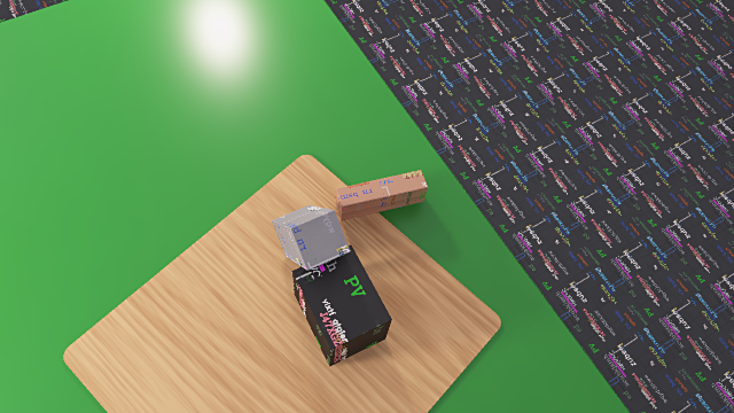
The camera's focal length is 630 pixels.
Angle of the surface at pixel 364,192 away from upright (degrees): 90 deg
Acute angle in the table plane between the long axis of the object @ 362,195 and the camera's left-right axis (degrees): 17 deg
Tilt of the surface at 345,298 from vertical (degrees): 90 deg
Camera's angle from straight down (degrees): 28 deg
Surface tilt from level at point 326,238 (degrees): 33 deg
